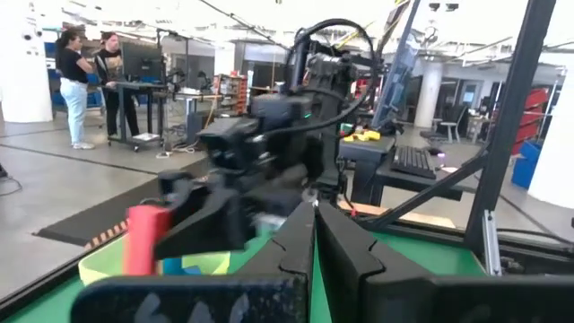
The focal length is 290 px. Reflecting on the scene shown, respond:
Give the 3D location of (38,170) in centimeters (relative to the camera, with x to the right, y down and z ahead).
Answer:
(-273.1, 7.1, 311.7)

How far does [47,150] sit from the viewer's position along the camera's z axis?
377.2 cm

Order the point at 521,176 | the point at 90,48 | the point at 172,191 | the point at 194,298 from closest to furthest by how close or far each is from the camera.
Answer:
the point at 194,298 < the point at 172,191 < the point at 90,48 < the point at 521,176

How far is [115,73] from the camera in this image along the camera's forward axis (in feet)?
12.94

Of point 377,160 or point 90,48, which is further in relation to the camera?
point 90,48

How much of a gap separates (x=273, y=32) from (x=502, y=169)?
4598 mm

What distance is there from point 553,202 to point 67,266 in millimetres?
4819

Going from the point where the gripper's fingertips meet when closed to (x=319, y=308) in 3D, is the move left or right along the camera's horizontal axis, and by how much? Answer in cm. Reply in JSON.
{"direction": "right", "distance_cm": 3.8}

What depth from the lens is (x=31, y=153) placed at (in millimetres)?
3630

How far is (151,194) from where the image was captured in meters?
2.85

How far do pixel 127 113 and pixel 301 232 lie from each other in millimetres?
4832

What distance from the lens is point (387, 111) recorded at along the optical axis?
129.8cm

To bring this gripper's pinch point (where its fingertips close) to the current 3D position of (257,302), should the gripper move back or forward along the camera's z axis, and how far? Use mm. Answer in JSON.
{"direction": "back", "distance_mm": 74}

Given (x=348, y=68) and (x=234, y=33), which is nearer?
(x=348, y=68)

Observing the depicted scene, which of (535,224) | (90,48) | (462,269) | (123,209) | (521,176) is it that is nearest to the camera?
(462,269)

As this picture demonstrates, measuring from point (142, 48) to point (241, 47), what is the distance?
4.915 ft

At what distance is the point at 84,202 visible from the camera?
2.55 metres

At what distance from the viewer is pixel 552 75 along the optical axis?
4.12 meters

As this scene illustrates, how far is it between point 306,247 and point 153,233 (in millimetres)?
193

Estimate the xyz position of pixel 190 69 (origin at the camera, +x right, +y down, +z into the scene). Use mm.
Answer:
(-1690, -1616, 4934)

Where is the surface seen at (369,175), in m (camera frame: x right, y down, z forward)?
(0.306, 0.042, 1.106)

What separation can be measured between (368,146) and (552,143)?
3921 mm

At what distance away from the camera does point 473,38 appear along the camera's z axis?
13.617ft

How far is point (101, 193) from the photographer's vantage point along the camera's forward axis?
274.4 centimetres

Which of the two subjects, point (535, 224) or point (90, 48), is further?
point (90, 48)

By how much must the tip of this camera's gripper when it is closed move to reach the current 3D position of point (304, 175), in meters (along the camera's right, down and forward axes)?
(0.008, -0.005, 0.252)

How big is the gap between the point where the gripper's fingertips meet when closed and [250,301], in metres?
0.07
